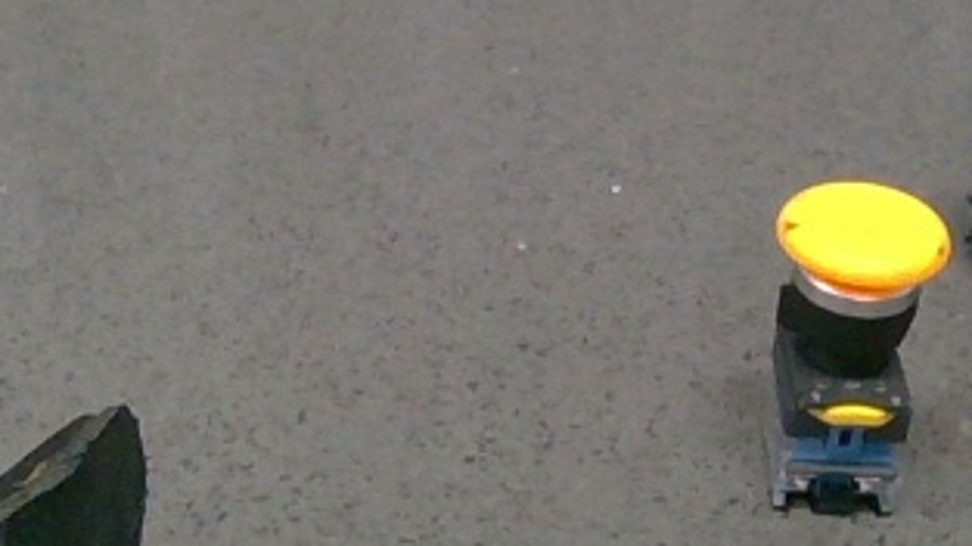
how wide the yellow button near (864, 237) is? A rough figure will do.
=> Somewhere near 4 cm.
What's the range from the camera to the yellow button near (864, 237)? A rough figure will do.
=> Depth: 28 cm.
